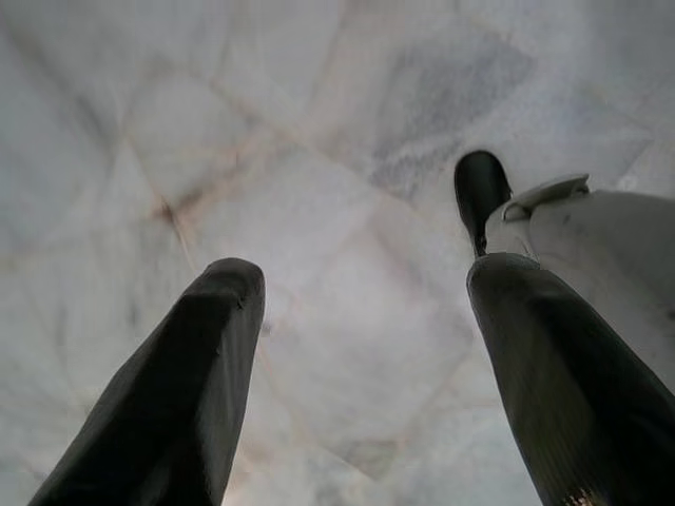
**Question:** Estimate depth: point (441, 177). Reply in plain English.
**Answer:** I'd estimate 609 millimeters.

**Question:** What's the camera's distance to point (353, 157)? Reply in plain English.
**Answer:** 620 millimeters from the camera.

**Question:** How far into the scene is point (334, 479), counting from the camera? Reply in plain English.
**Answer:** Roughly 783 millimeters.

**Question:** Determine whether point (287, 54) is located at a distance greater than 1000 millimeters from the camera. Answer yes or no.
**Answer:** No.

